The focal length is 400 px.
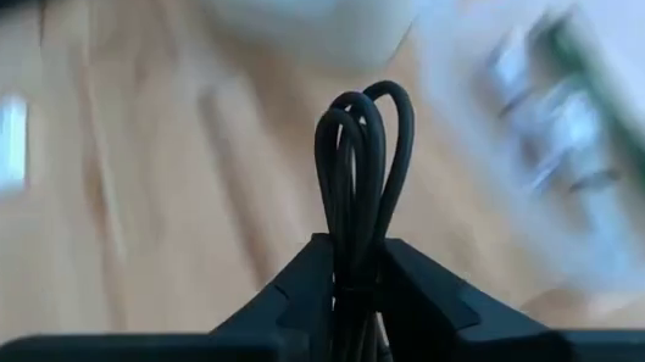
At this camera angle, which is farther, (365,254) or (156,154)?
(156,154)

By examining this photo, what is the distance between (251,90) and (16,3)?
1.071 ft

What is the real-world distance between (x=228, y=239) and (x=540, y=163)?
212 millimetres

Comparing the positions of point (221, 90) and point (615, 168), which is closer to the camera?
point (615, 168)

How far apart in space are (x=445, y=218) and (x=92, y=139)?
290 millimetres

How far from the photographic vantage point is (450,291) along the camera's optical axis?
70 mm

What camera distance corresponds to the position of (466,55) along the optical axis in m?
0.302

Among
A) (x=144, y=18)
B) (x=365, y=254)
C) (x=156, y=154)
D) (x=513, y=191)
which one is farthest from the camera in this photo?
(x=144, y=18)

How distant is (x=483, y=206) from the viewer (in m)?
0.249

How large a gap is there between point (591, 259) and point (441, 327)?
0.700ft

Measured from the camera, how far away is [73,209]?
301mm

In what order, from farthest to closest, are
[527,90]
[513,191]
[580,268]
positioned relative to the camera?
[527,90], [513,191], [580,268]

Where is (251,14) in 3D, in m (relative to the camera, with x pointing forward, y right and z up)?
(0.311, -0.056, 0.132)

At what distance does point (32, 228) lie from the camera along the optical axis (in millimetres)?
299

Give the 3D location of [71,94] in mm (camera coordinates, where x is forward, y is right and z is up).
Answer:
(358, -231, 80)

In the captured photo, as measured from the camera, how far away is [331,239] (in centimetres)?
10.0

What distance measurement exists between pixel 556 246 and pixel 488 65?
0.141m

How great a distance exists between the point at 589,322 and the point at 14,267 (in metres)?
0.379

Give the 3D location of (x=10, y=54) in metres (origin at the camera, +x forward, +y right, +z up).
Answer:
(0.399, -0.321, 0.131)

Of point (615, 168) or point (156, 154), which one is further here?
point (156, 154)

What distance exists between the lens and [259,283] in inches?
9.90

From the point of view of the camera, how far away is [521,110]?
0.271 m

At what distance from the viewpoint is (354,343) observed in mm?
97
